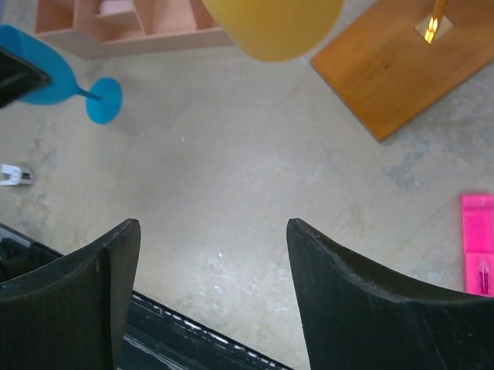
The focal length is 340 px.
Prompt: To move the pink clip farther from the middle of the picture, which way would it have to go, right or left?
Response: right

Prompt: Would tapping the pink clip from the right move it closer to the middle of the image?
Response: yes

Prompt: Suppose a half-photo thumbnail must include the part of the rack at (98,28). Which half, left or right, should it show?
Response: left

